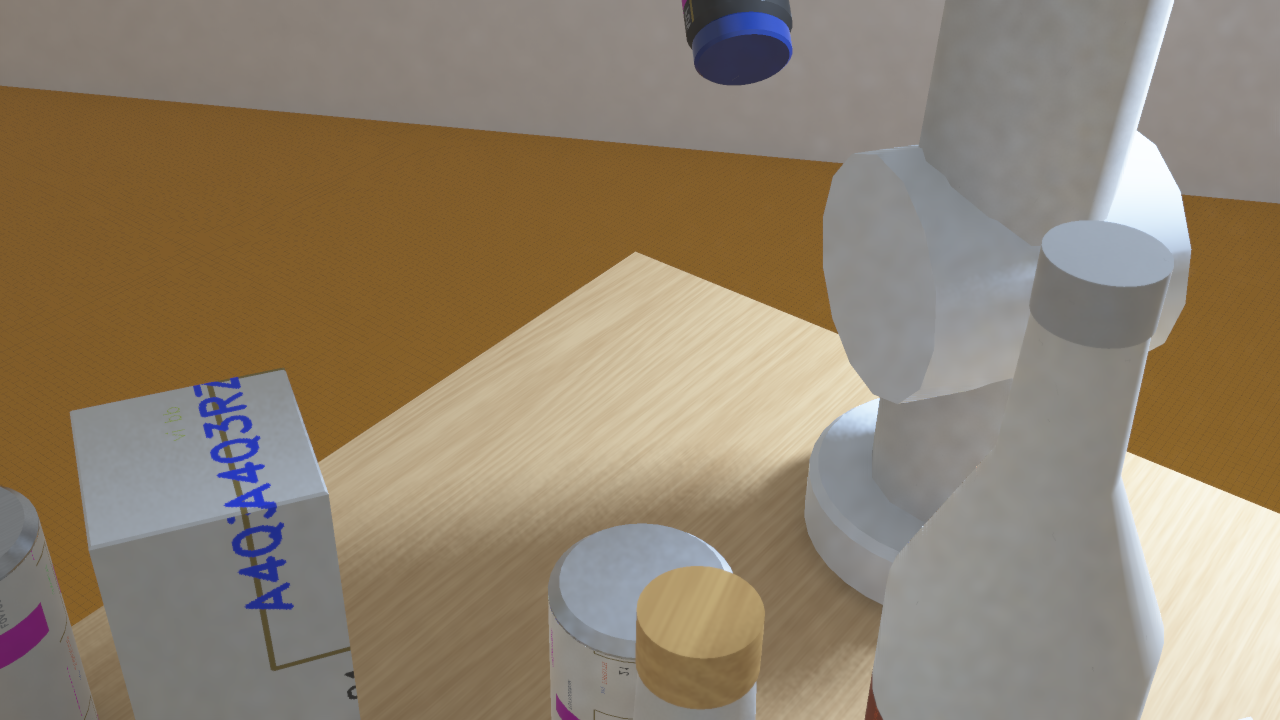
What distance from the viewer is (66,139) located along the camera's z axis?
8.569 feet

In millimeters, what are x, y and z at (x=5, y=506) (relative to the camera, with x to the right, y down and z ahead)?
(-231, 53, 525)

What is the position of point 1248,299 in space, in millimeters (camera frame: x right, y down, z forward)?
(946, -94, 2240)

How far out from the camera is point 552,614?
493 millimetres

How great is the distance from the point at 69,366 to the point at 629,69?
1.078 m

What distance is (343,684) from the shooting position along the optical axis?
0.463m

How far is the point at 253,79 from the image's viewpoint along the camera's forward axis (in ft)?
8.831

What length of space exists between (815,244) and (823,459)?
66.50 inches

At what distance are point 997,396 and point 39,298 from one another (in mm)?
1901

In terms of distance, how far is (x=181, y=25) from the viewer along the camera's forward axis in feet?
8.701

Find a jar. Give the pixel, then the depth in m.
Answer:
(738, 38), 0.813 m

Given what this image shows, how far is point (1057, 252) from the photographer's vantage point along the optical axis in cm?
33.6

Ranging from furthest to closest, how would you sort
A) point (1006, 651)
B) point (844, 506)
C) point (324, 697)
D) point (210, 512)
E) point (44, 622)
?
1. point (844, 506)
2. point (44, 622)
3. point (324, 697)
4. point (210, 512)
5. point (1006, 651)

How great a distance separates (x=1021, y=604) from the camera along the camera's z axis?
0.367 metres

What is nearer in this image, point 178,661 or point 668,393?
point 178,661

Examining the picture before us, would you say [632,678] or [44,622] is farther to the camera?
[44,622]

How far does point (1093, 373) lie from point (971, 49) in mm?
227

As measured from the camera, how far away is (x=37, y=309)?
2158 millimetres
